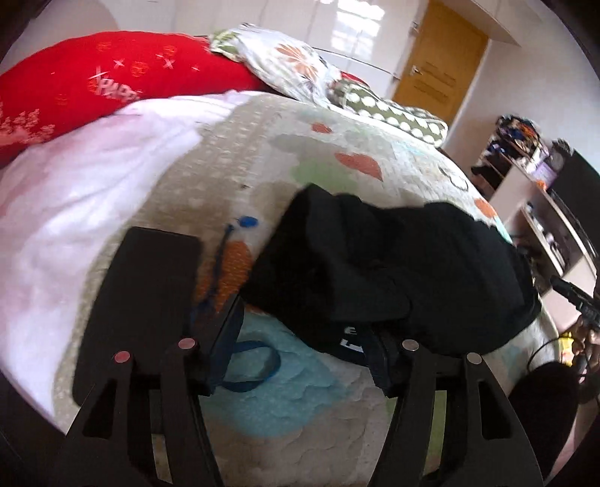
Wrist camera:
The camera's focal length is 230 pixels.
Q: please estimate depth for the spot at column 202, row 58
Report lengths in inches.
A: approximately 16.4 in
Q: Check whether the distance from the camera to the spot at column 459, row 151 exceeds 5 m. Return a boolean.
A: false
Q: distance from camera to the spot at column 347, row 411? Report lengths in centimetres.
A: approximately 12.6 cm
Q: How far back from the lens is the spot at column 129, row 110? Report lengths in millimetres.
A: approximately 375 mm
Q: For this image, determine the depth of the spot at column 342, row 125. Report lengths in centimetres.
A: approximately 47.2 cm
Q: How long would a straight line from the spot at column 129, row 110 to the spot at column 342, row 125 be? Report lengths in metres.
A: approximately 0.518 m
